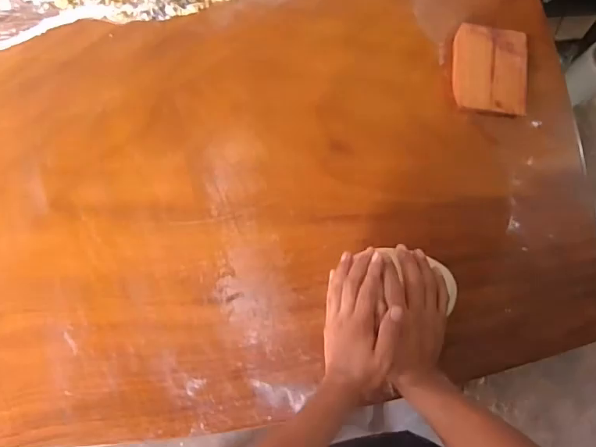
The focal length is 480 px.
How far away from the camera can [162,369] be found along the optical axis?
66.5cm

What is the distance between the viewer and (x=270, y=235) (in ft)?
2.169

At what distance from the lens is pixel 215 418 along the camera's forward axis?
0.654 metres

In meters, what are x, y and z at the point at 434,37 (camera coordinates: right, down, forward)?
(0.193, -0.273, 0.645)

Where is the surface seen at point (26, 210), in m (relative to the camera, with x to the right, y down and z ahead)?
(-0.442, -0.024, 0.690)

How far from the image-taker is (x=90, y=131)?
68.5 cm

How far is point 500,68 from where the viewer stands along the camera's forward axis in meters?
0.620

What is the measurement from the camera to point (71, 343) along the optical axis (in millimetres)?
672

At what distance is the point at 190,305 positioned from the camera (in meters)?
0.664

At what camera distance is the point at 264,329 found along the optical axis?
656mm

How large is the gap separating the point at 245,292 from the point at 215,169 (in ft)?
0.579

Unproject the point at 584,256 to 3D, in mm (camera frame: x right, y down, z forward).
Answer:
(421, 47, 621)

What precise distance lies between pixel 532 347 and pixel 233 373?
1.440 feet

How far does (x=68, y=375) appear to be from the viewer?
0.670 metres
